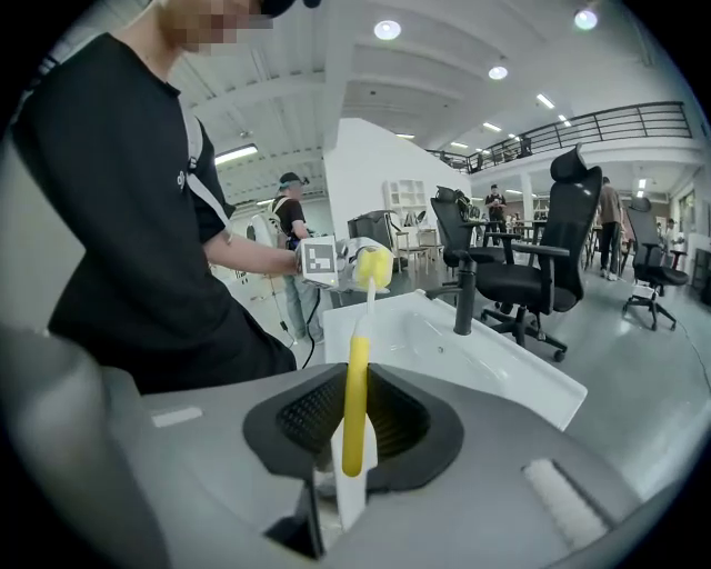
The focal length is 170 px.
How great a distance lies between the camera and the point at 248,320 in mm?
263

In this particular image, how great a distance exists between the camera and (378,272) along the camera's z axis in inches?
8.78

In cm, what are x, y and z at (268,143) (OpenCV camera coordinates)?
(-165.1, -251.9, 231.7)

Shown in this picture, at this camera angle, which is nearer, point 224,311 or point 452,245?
point 224,311

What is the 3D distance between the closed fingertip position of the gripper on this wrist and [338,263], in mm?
212

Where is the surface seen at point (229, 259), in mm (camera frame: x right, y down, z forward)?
(-281, -49, 310)

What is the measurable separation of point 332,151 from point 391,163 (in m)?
1.398

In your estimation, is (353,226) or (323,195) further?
(323,195)

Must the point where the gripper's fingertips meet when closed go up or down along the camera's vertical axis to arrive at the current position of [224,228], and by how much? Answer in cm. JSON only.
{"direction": "up", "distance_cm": 16.0}

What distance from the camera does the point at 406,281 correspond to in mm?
2291

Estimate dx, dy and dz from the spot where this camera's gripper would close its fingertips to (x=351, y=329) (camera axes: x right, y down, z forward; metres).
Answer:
(-0.014, 0.087, 0.375)

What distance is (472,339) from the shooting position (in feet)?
1.118

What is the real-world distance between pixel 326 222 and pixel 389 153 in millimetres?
2400

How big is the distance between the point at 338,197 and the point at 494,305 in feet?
10.520

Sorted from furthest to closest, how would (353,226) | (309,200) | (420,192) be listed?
(309,200) > (420,192) > (353,226)

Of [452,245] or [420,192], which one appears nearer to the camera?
[452,245]

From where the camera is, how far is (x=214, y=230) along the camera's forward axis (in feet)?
0.852

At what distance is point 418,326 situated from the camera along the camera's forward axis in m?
0.476

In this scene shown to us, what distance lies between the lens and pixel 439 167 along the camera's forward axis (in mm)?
3723

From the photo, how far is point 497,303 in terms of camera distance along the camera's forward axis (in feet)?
3.983

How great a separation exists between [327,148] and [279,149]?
3.099 feet

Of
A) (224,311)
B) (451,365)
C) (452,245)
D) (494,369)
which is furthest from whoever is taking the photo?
(452,245)

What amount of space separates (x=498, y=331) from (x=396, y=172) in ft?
12.845

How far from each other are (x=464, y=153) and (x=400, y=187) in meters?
4.633

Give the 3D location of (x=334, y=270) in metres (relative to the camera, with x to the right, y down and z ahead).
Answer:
(-0.041, -0.019, 0.283)

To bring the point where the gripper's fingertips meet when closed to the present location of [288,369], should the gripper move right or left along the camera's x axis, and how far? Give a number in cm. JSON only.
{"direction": "left", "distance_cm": 11.3}

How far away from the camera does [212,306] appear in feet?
0.594
